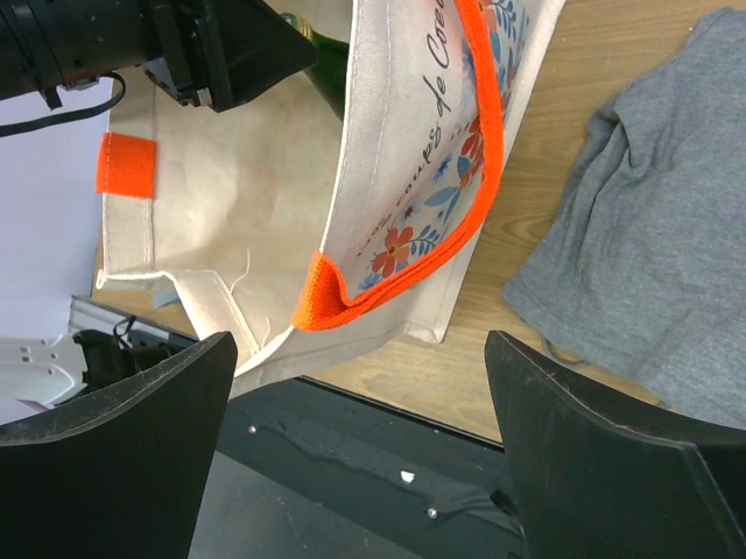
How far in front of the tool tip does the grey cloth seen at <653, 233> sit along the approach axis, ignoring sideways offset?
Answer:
about 5.6in
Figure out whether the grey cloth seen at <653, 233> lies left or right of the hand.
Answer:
right
